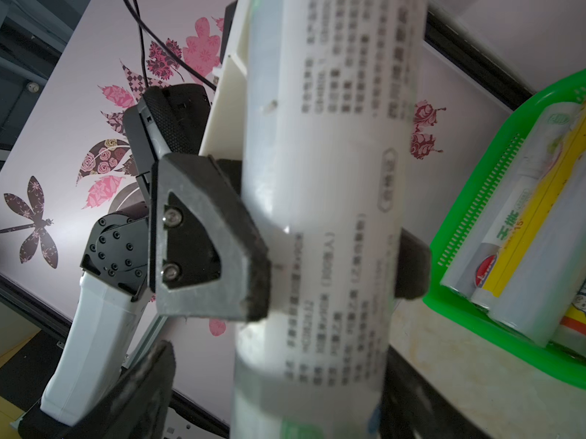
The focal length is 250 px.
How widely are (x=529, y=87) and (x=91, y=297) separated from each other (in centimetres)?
86.7

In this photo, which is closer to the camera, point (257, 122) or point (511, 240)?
point (257, 122)

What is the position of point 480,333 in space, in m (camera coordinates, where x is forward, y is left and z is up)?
(0.301, -0.206, -0.118)

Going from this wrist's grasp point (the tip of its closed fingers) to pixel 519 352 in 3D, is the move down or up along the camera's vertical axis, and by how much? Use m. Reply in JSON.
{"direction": "down", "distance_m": 0.071}

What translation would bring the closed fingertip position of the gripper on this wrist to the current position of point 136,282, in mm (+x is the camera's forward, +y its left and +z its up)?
(116, 134, -6)

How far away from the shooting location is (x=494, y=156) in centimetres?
44.0

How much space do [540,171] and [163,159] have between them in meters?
0.477

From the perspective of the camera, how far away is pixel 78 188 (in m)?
0.533

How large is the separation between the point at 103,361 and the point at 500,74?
2.788 feet

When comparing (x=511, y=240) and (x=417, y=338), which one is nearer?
(x=511, y=240)

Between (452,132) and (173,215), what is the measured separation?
695 mm

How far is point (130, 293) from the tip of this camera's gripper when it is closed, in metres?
0.188

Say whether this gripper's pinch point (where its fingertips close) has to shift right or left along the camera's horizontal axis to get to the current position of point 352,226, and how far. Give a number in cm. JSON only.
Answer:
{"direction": "right", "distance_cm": 2.3}

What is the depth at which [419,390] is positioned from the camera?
0.250 ft

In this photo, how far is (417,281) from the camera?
8.7 centimetres

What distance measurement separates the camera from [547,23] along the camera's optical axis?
478 millimetres

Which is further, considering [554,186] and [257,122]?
[554,186]

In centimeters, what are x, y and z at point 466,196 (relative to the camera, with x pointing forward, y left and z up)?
(43.8, -28.2, 3.7)

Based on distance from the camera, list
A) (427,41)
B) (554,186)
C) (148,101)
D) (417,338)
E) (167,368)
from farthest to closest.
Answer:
(427,41) → (417,338) → (554,186) → (148,101) → (167,368)

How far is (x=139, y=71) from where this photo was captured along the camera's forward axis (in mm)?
519

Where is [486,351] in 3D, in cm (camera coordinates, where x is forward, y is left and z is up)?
(38.0, -26.6, -17.1)

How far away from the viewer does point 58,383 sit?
0.246 m

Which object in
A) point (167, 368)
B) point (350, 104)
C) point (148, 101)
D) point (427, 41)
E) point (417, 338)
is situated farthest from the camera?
point (427, 41)

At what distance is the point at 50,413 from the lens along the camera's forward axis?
0.816 ft

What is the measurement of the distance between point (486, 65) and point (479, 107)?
8.1 cm

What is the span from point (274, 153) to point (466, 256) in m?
0.414

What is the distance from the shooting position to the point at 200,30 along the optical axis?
1.725 feet
